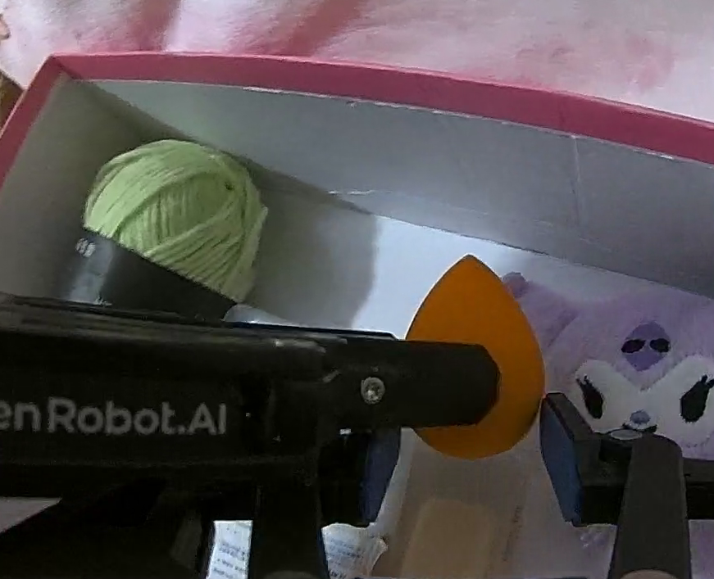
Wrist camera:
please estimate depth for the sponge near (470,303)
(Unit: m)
0.144 m
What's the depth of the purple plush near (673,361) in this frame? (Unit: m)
0.155 m
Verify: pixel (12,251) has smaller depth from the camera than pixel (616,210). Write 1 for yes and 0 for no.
0
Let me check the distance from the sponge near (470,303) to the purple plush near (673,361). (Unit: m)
0.065 m
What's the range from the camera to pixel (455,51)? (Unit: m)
0.170 m
